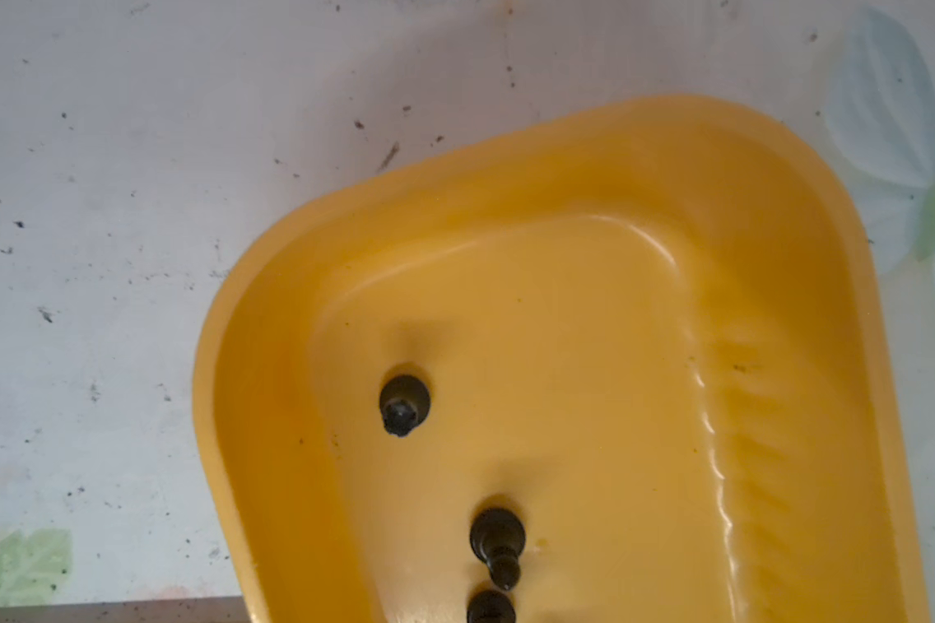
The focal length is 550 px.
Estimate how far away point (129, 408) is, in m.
0.204
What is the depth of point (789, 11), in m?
0.180
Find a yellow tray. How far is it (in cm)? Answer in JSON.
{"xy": [615, 278], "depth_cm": 18.9}
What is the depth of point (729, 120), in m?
0.123
